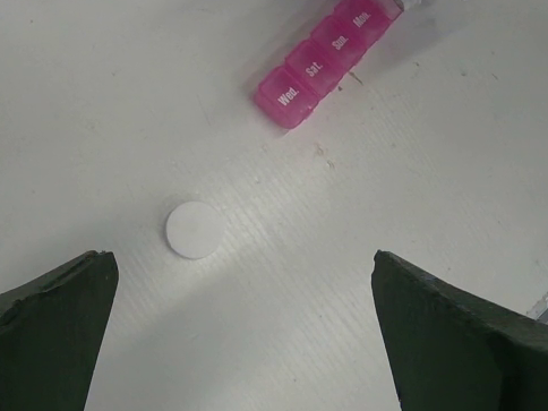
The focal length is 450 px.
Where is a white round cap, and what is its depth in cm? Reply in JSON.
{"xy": [196, 225], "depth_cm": 30.4}
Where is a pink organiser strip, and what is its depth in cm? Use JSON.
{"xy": [311, 71], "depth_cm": 31.2}
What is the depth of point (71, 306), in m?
0.115
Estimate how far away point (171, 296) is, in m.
0.296
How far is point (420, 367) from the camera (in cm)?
10.7
